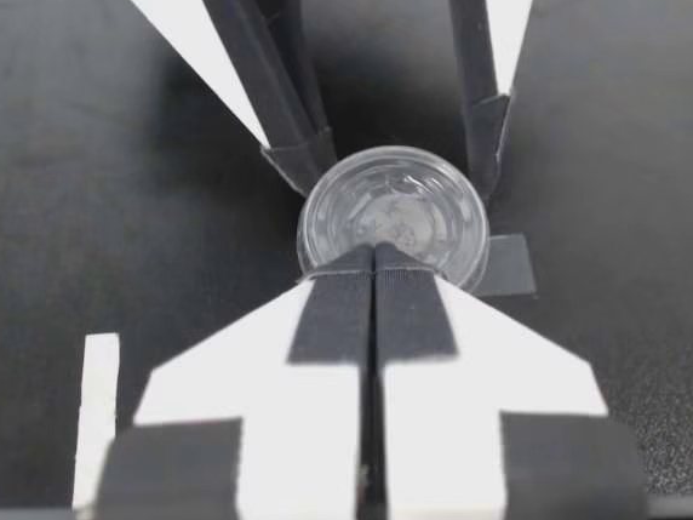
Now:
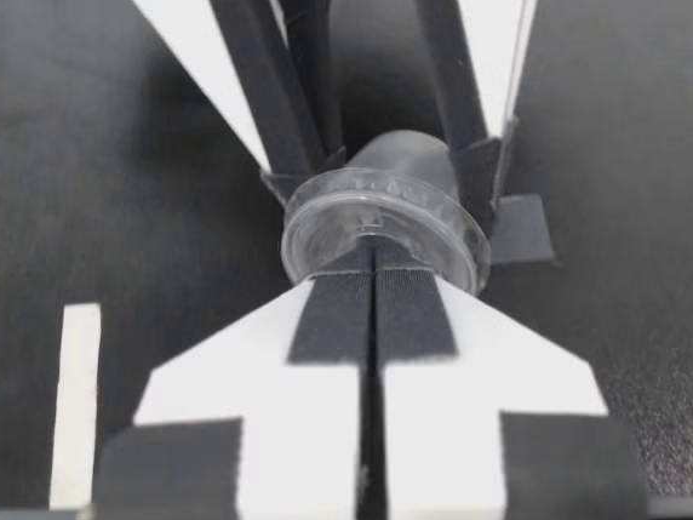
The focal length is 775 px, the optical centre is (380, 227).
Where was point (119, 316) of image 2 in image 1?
[136, 345]
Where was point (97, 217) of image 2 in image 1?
[116, 253]
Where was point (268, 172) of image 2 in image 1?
moved
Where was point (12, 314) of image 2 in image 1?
[38, 343]
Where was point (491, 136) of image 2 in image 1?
moved
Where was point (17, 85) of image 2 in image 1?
[42, 130]
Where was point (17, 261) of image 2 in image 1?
[42, 293]
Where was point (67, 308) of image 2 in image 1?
[88, 338]
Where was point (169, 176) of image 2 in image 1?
[182, 215]
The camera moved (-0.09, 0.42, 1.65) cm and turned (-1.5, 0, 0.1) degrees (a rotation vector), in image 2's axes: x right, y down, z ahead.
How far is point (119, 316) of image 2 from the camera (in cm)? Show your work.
Match in image 1: (136, 345)
Lens distortion: small
With the camera's turn undone = (136, 345) rotated by (1.5, 0, -0.1) degrees = (137, 325)
Shift in x = 137 - 119 = 18 px
Pixels from centre = 137 - 380 = -243 px
Depth = (focal length * move right - pixels from centre * move ahead) / shift = (775 * (-0.09) - (-243) * 1.65) / 18 = (-69.75 - (-400.95)) / 18 = 331.2 / 18 = 18.4 cm
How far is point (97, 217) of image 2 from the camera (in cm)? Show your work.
Match in image 1: (116, 253)
Lens distortion: small
With the camera's turn undone = (116, 253) rotated by (1.5, 0, -0.1) degrees = (116, 233)
Shift in x = 116 - 97 = 19 px
Pixels from centre = 116 - 380 = -264 px
Depth = (focal length * move right - pixels from centre * move ahead) / shift = (775 * (-0.09) - (-264) * 1.65) / 19 = (-69.75 - (-435.6)) / 19 = 365.85 / 19 = 19.3 cm
